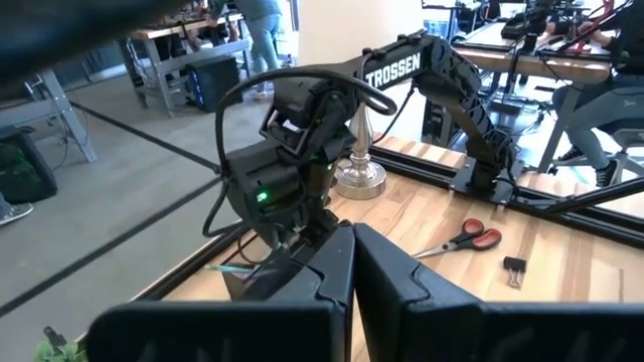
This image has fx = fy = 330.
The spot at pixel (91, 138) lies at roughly 9.9 feet from the camera.
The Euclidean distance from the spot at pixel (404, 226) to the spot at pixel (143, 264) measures 5.2 feet.
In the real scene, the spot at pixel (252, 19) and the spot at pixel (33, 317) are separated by 9.3 feet, point to point.
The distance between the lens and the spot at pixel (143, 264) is 5.7 feet.
